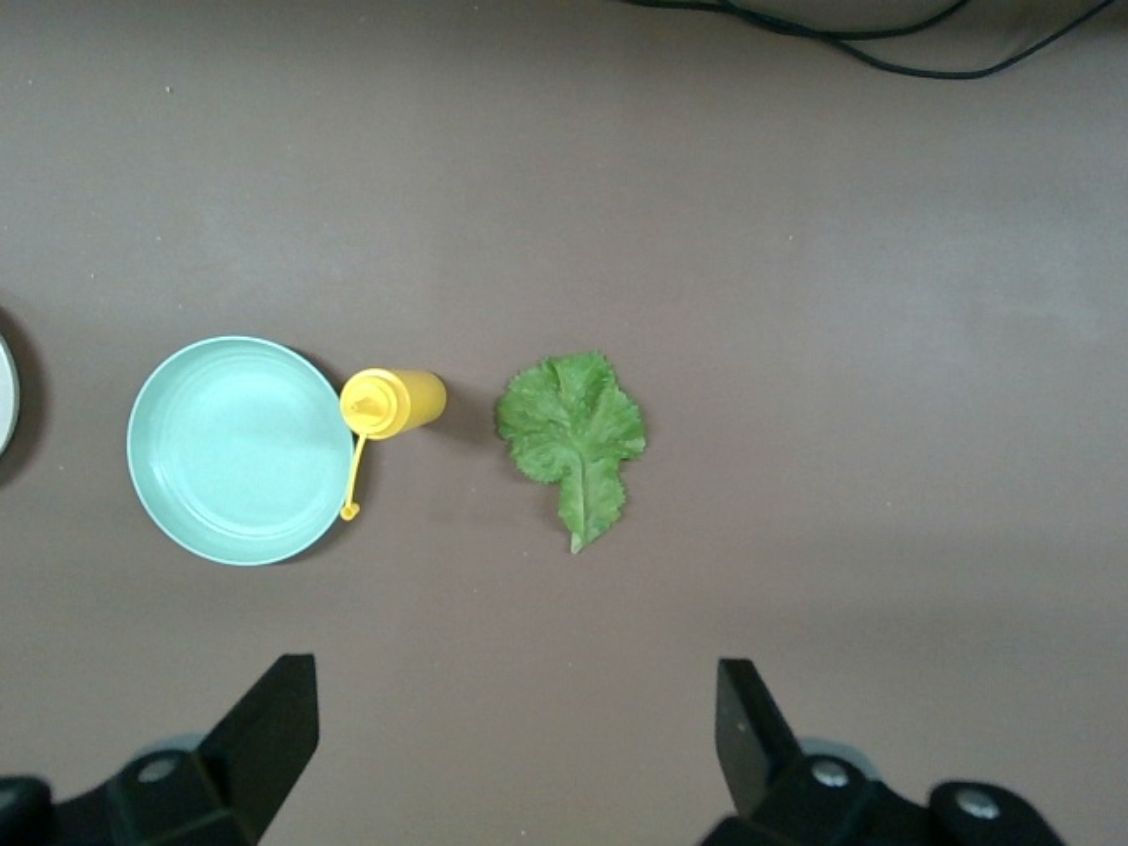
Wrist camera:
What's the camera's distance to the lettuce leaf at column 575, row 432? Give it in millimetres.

That's 582mm.

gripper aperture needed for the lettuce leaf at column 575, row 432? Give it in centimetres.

roughly 11.1cm

